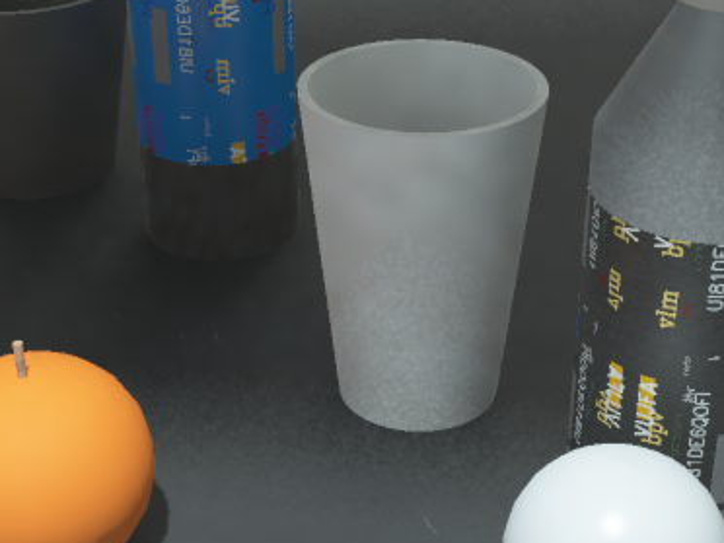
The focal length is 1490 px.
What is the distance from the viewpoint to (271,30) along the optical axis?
53.1 cm

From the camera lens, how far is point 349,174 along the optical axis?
422 millimetres

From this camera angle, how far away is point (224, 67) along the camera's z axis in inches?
20.75

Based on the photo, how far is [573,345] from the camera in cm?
51.2

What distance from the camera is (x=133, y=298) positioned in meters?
0.541

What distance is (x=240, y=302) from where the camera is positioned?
1.767 feet
